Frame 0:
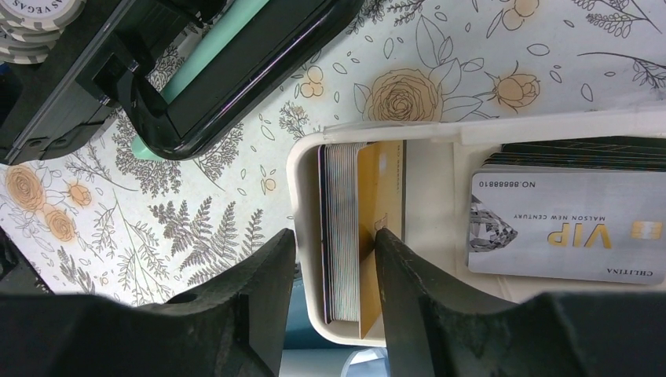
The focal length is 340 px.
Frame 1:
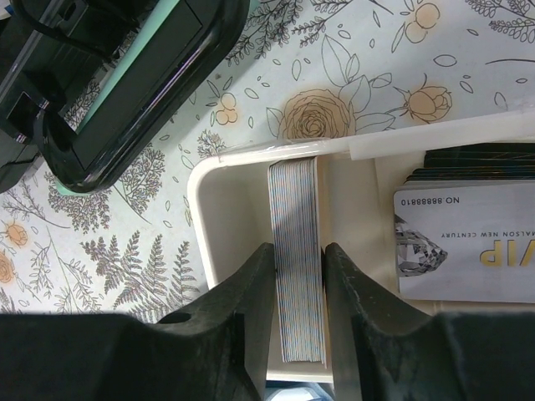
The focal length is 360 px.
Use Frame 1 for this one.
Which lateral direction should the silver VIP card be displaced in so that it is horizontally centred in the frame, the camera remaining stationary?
left
